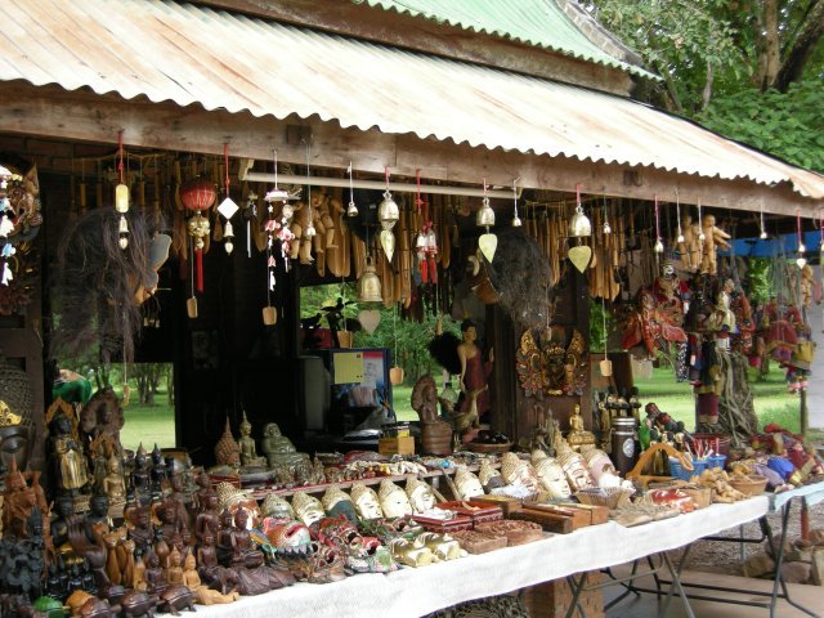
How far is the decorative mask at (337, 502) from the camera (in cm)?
434.2
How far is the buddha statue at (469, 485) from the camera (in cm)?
480.6
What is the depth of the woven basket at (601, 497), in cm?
450.0
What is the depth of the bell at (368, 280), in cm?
405.0
